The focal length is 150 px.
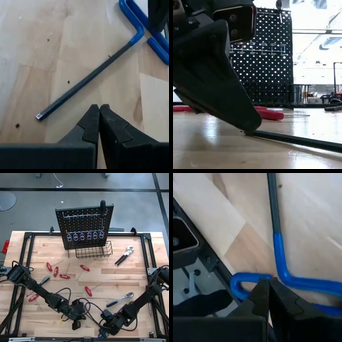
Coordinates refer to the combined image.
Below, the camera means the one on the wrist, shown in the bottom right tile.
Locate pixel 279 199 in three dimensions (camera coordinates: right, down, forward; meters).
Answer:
(0.015, -0.040, 0.106)

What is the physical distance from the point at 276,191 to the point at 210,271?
0.11m

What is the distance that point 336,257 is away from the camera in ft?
0.31

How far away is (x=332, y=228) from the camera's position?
0.09m

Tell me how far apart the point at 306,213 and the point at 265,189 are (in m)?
0.04

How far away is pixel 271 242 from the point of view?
0.12 metres

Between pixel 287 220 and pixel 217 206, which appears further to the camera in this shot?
pixel 217 206

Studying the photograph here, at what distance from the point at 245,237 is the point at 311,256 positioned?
5.7cm

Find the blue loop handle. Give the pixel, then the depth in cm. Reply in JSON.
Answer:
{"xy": [313, 288], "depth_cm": 10.2}

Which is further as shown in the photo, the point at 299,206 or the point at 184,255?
the point at 184,255

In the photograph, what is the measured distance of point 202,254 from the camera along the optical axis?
16.6 centimetres

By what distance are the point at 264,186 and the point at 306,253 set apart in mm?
56

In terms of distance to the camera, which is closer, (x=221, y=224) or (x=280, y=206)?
(x=280, y=206)

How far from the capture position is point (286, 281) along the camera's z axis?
11.2 centimetres

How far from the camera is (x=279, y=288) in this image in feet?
0.28

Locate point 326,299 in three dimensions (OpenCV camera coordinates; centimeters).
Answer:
(4.6, 2.8, 10.3)

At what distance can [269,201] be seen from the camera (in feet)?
0.35

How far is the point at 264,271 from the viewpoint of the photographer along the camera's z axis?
0.422 feet
